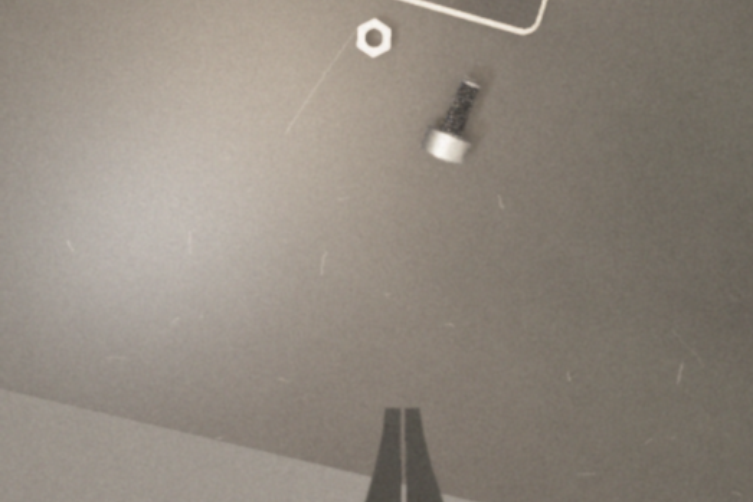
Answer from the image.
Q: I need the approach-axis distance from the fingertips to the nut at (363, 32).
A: 10.5 inches.
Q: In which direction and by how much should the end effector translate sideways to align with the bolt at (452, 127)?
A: 1.3 inches right.
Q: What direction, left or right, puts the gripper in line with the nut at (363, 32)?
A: Left.
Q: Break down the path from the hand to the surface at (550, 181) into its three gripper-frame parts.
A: 4.0 inches right, 0.2 inches up, 11.0 inches forward.
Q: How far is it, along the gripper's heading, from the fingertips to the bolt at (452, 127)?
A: 10.1 inches.
